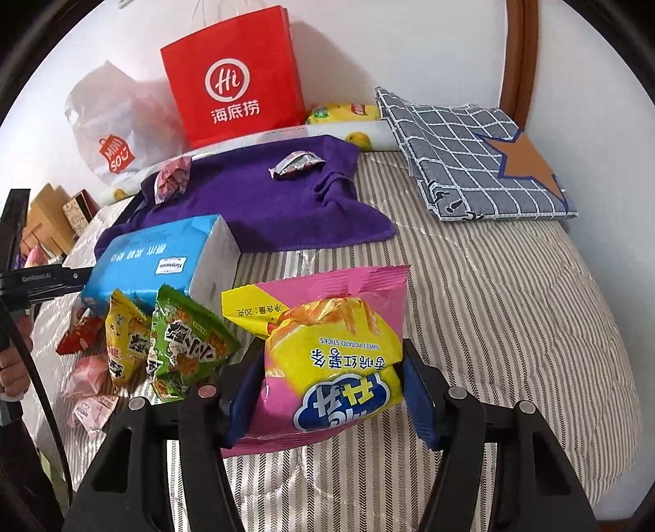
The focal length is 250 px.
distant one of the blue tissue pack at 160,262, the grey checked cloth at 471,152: grey checked cloth
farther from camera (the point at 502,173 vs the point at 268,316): point at 502,173
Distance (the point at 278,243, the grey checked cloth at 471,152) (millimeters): 306
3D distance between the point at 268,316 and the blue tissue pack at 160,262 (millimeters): 119
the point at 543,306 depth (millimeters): 175
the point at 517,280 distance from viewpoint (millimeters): 194
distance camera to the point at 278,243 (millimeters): 233
